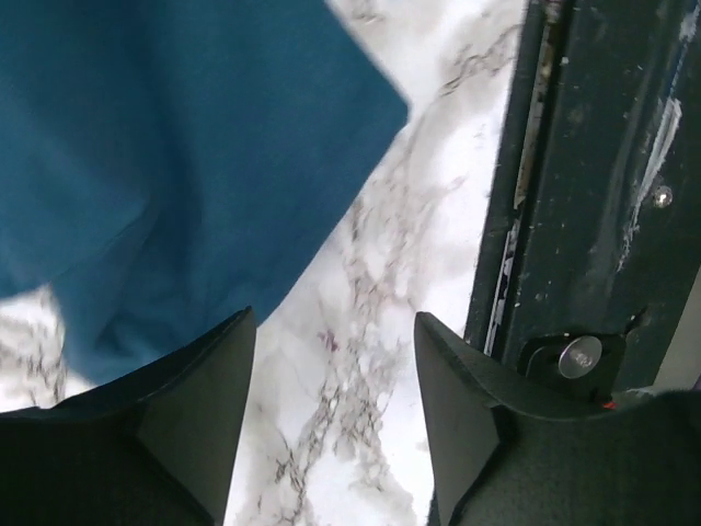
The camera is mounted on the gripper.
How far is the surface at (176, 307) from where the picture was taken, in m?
0.166m
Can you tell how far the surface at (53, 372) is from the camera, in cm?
18.3cm
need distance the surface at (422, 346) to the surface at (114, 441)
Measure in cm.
9.1cm
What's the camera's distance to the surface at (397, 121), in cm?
16.9cm
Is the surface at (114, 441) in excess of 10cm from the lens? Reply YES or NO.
NO
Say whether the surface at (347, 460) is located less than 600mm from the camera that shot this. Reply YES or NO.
YES
